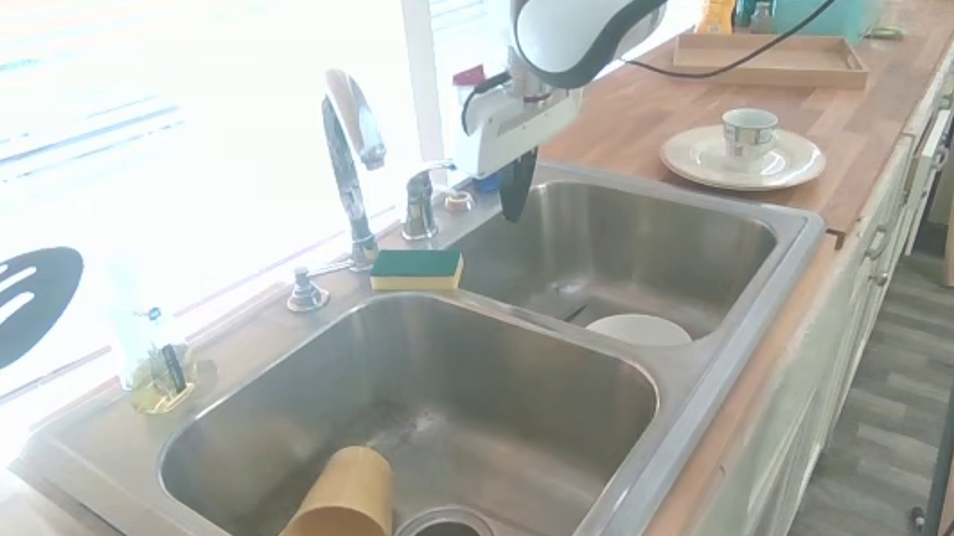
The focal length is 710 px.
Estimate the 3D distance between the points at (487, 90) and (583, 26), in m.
0.16
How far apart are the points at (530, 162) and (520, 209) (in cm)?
5.8
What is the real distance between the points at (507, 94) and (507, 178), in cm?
11.3
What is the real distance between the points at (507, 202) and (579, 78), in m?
0.27
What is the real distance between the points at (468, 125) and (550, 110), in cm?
13.3
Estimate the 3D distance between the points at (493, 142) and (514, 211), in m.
0.13
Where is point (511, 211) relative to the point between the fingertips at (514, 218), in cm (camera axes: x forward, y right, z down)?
-1.6, -0.4, -0.7
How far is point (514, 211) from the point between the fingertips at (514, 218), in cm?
2.1
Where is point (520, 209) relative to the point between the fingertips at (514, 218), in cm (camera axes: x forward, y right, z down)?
-1.9, 0.7, -0.8
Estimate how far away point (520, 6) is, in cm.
57.9
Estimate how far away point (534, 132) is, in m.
0.78
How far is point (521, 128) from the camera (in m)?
0.76
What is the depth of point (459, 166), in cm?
73.0
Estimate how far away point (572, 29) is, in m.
0.56
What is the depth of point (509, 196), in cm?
83.2
